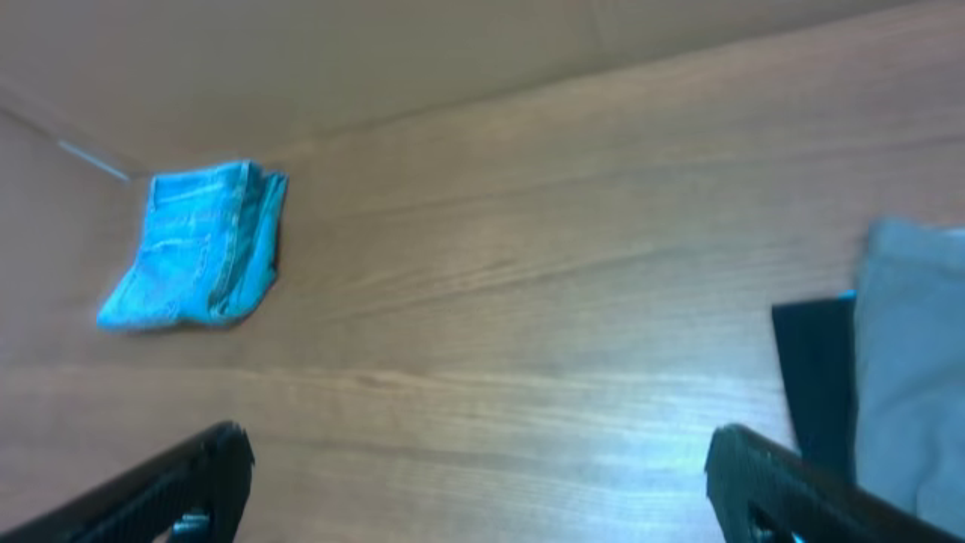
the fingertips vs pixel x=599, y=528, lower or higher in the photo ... higher
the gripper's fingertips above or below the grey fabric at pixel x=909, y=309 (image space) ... below
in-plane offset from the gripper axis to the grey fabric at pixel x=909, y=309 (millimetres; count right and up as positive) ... [287, -88]
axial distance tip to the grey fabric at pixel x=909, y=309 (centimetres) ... 21.4
